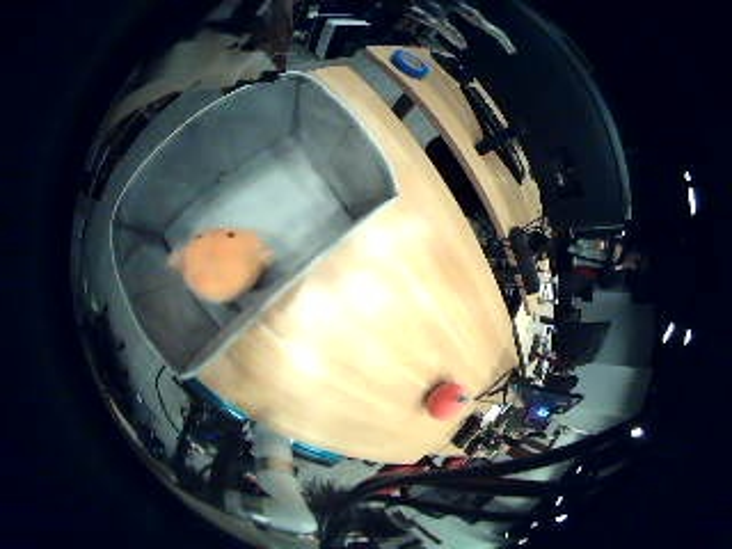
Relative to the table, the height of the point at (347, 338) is 0 inches.
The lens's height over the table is 13 inches.
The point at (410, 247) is 0 inches above the table.
